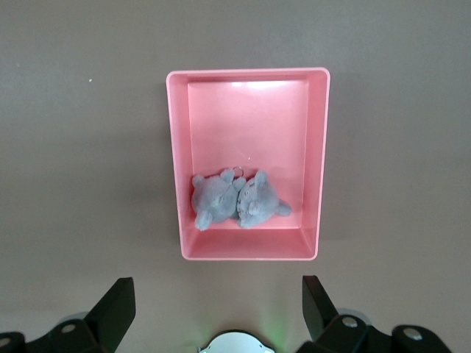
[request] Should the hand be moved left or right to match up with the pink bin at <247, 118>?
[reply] Relative to my fingers, the pink bin at <247, 118> is on my right.
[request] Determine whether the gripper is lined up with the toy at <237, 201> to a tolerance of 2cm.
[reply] Nope.
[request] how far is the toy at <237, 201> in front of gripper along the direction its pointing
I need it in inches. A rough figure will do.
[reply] The approach-axis offset between the TCP and the toy at <237, 201> is 15in.
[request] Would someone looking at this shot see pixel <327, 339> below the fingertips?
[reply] Yep.
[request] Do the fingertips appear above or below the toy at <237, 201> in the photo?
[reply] In the photo, the fingertips are below the toy at <237, 201>.
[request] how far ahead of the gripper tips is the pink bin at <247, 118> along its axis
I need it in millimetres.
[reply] The approach-axis offset between the TCP and the pink bin at <247, 118> is 383mm.
